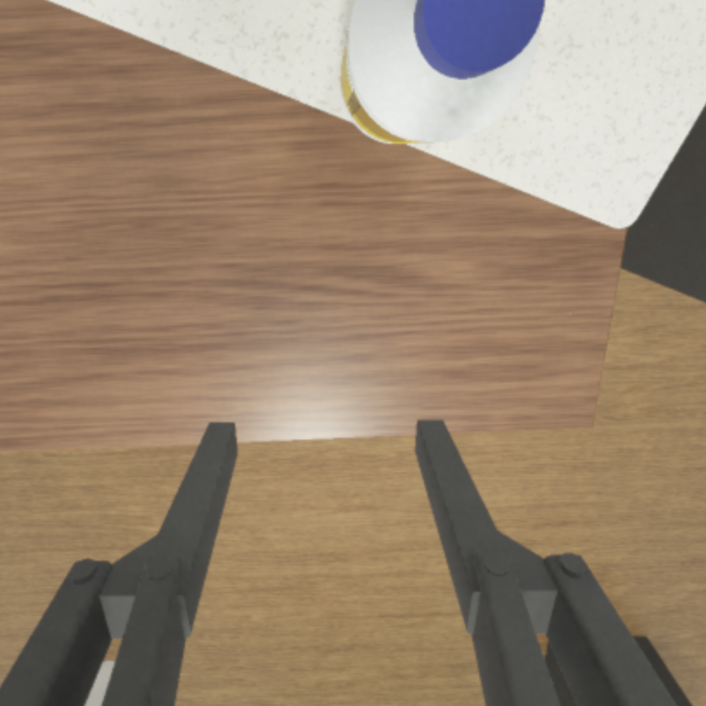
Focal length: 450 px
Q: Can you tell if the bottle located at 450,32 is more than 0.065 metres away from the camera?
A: Yes.
